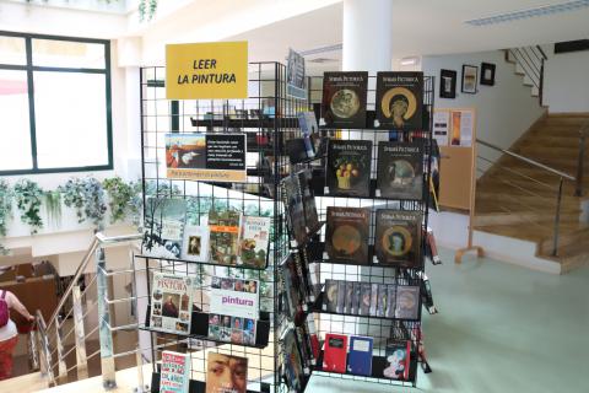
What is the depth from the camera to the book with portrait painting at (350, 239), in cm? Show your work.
Opposite edges: (347, 207), (347, 264)
Physical size parallel to the image plane: about 33.5 cm
Apparent size = 264 - 207 = 57 px
Focal length: about 510 px
Depth = focal length * physical size / apparent size = 510 * 33.5 / 57 = 299.7 cm
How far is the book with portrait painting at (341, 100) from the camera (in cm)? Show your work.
Opposite edges: (344, 71), (344, 129)
Physical size parallel to the image plane: about 33.2 cm
Apparent size = 129 - 71 = 58 px
Depth = focal length * physical size / apparent size = 510 * 33.2 / 58 = 291.9 cm
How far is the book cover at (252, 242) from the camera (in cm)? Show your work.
Opposite edges: (256, 216), (252, 267)
Physical size parallel to the image plane: about 23.0 cm
Apparent size = sqrt((256 - 252)^2 + (267 - 216)^2) = 51 px
Depth = focal length * physical size / apparent size = 510 * 23.0 / 51 = 230.0 cm
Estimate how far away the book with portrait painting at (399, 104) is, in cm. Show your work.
Opposite edges: (399, 71), (399, 130)
Physical size parallel to the image plane: about 32.5 cm
Apparent size = 130 - 71 = 59 px
Depth = focal length * physical size / apparent size = 510 * 32.5 / 59 = 280.9 cm
